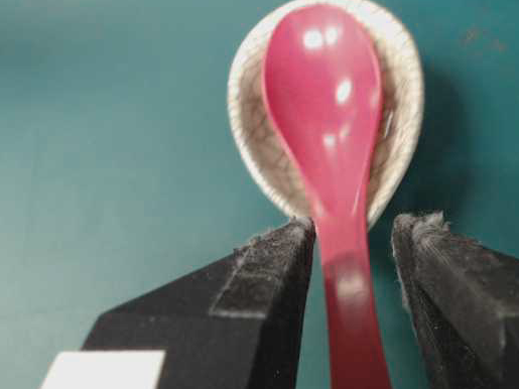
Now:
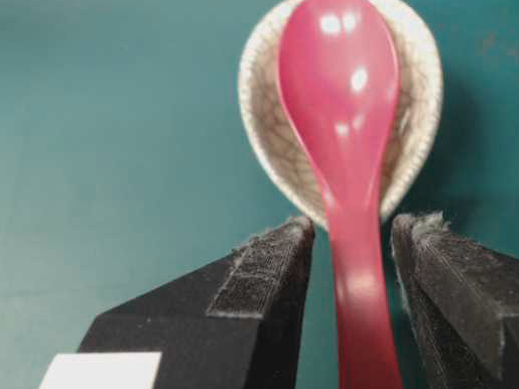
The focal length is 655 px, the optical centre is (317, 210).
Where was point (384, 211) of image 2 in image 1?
[371, 215]
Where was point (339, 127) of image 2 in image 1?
[325, 138]
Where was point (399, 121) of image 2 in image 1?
[384, 124]
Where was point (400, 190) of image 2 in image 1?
[387, 193]
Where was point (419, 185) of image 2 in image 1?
[410, 184]
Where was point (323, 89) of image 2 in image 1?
[309, 99]
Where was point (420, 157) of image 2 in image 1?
[404, 160]
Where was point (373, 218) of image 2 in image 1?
[360, 222]
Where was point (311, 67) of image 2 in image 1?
[296, 78]
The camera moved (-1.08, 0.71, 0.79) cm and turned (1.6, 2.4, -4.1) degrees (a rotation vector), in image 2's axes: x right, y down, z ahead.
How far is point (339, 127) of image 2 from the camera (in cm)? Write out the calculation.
In image 1: (325, 138)
Lens distortion: small
With the camera's turn undone = (325, 138) rotated by (-1.6, -2.4, 4.1) degrees = (302, 156)
Shift in x = 302 - 339 = -37 px
Pixels from centre = 302 - 317 = -15 px
Depth = (focal length * move right - pixels from centre * move ahead) / shift = (655 * (-1.08) - (-15) * 0.79) / (-37) = (-707.4 - (-11.85)) / (-37) = -695.55 / (-37) = 18.8 cm
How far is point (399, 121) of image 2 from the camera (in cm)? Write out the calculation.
In image 1: (384, 124)
Lens distortion: small
With the camera's turn undone = (384, 124) rotated by (-1.6, -2.4, 4.1) degrees = (362, 147)
Shift in x = 362 - 399 = -37 px
Pixels from centre = 362 - 317 = 45 px
Depth = (focal length * move right - pixels from centre * move ahead) / shift = (655 * (-1.08) - 45 * 0.79) / (-37) = (-707.4 - 35.55) / (-37) = -742.95 / (-37) = 20.1 cm
